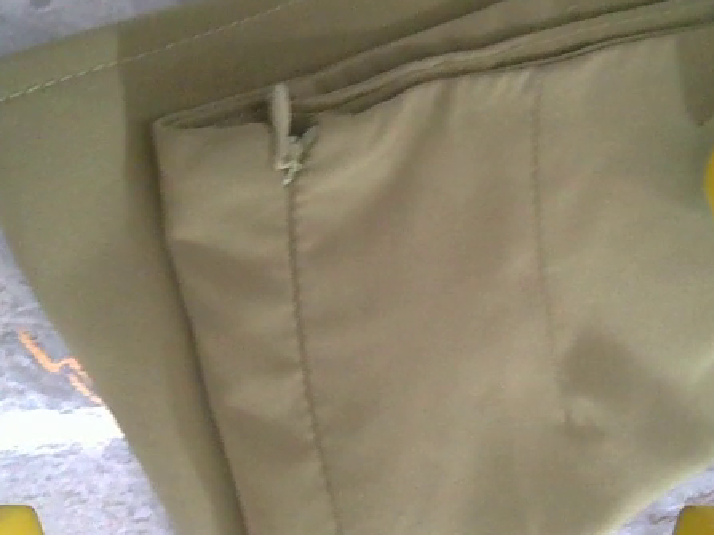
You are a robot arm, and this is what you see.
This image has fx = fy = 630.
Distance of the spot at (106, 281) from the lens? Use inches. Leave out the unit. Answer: 5.6
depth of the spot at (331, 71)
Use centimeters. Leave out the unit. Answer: 14.3
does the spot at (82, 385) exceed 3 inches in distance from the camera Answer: Yes
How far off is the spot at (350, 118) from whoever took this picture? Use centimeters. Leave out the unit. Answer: 13.9
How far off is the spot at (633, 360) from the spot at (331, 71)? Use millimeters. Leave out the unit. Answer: 130
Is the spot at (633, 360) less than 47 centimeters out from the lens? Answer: Yes
